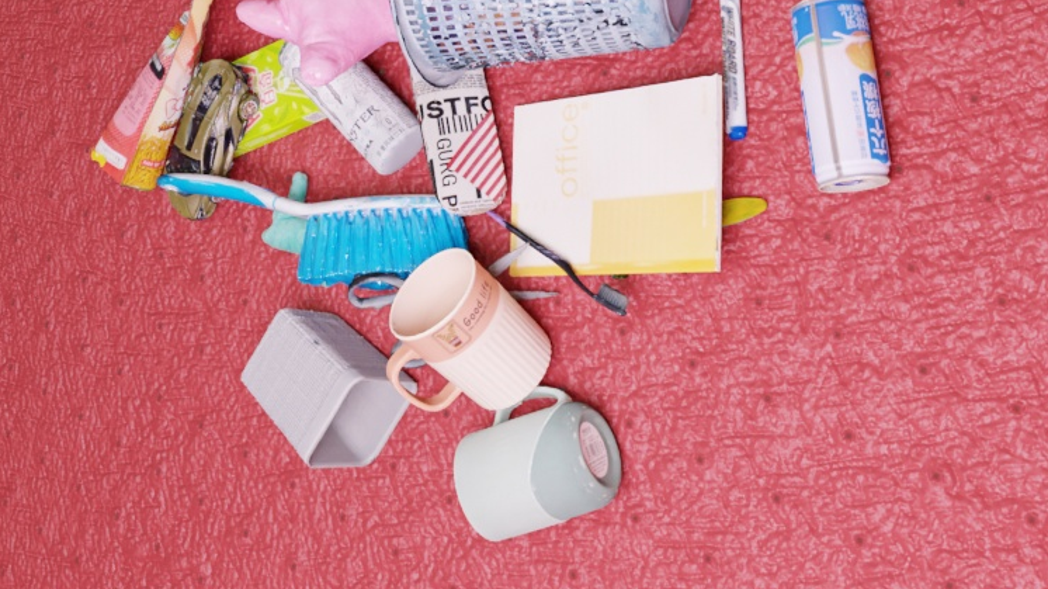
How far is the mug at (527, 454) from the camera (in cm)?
98.7
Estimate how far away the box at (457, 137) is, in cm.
108.3
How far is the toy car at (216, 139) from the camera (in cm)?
122.3
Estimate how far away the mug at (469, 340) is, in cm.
100.2
